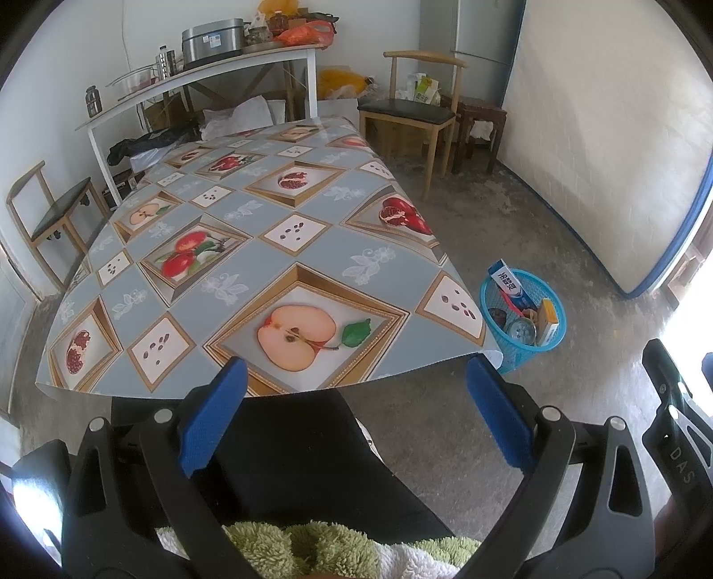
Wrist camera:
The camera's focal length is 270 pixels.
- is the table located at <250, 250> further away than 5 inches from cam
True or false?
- True
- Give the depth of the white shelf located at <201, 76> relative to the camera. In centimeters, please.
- ~69.5 centimeters
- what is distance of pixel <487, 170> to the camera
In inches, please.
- ~60.5 inches
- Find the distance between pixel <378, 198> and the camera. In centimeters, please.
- ~36.6 centimeters
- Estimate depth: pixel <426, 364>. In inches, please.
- ~8.1 inches
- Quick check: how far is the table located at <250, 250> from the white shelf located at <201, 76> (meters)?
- ~0.980 meters
